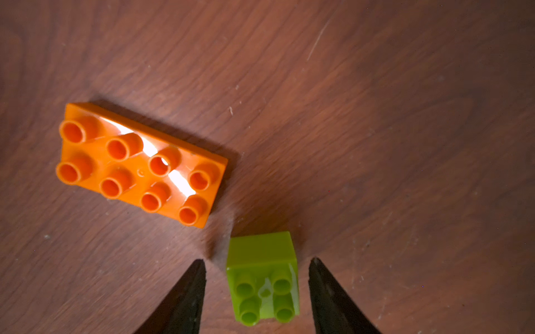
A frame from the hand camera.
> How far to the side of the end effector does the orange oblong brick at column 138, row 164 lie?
52 mm left
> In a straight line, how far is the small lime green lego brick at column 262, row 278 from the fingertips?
10 mm
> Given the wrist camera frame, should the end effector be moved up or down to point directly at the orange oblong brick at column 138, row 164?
up
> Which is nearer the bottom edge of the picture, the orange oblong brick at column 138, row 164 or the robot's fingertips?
the robot's fingertips
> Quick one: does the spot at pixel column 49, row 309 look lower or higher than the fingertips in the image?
lower
